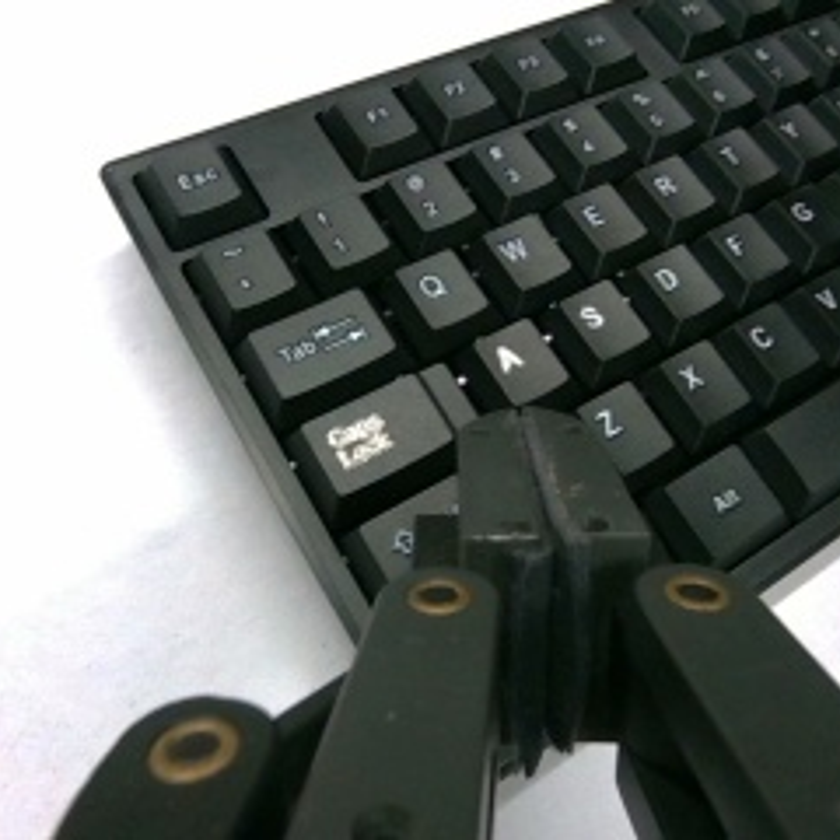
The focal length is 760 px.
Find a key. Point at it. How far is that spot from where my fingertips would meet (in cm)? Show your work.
Where the fingertips would meet: pixel (523, 471), depth ≈ 11.4 cm
Key: pixel (372, 449), depth ≈ 12.3 cm
Ahead = object depth - fingertip depth = 12.3 - 11.4 = 0.9 cm
Right of the fingertips ≈ -2.4 cm
Down from the fingertips ≈ -0.3 cm
Straight-line distance = √(ahead² + right² + down²) = √(0.9² + (-2.4)² + (-0.3)²) = 2.6 cm
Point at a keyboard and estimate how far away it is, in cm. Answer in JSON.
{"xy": [691, 218], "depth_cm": 15.4}
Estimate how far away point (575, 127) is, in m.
0.16
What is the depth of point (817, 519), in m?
0.13
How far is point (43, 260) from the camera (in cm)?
15.2
